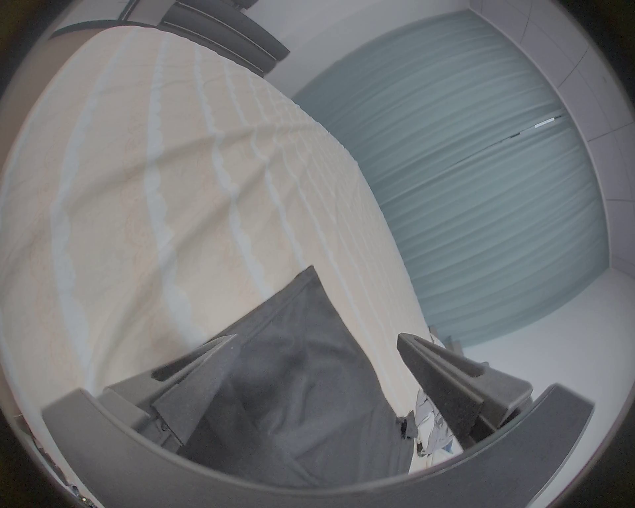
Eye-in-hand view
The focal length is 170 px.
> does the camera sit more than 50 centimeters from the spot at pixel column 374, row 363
No.
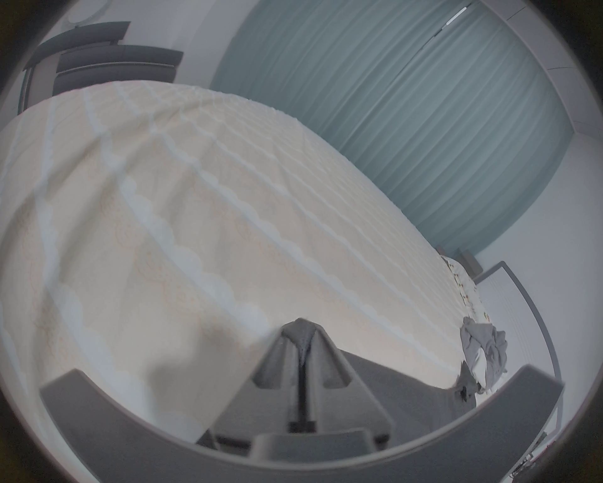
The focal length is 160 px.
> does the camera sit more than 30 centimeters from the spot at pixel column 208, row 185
No.
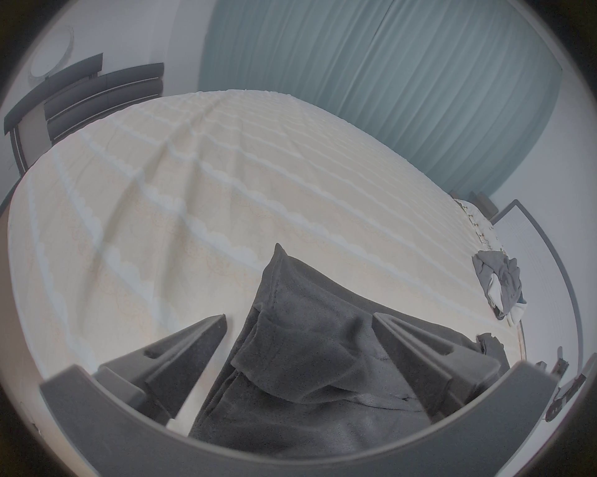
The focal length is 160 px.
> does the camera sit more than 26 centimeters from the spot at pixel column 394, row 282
No.
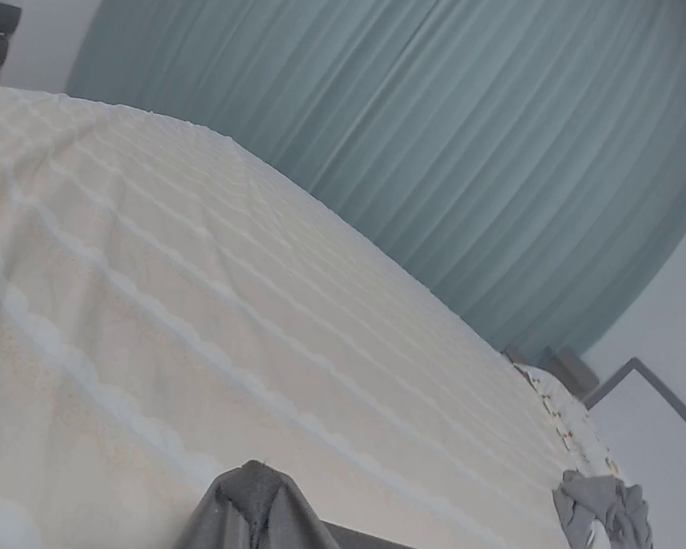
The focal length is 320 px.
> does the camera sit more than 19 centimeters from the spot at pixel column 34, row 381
No.
